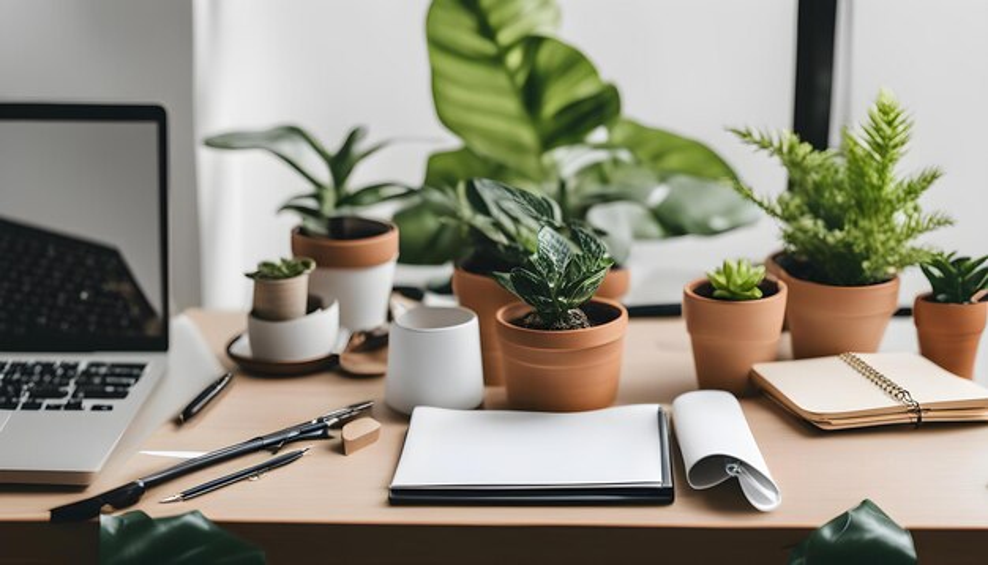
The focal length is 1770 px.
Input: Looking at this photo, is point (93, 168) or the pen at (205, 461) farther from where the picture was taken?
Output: point (93, 168)
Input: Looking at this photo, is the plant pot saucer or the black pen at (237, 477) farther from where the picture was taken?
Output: plant pot saucer
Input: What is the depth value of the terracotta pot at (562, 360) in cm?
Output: 143
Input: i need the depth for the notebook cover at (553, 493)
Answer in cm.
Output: 131
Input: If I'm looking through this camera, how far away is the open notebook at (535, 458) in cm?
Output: 136
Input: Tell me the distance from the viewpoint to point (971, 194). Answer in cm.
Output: 185
